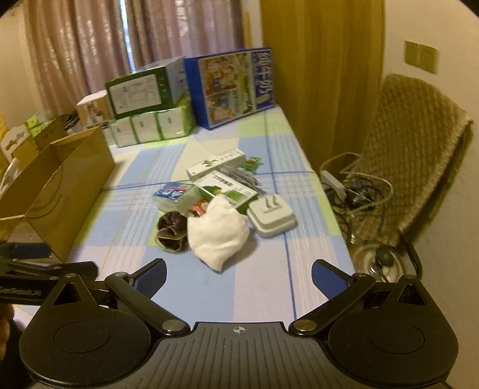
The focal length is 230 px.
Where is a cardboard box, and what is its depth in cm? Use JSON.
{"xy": [93, 107], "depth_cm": 57.2}
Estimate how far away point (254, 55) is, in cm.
58.7
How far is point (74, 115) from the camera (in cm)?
129.8
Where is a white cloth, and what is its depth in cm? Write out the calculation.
Position in the image: (218, 234)
Edge pixels: (194, 254), (236, 210)
Size in the image = √((236 - 194)² + (254 - 210)²) = 61 px
True size ≈ 8.5 cm
Distance = focal length · true size / size in the image = 230 · 8.5 / 61 = 32.0 cm
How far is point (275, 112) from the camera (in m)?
0.714
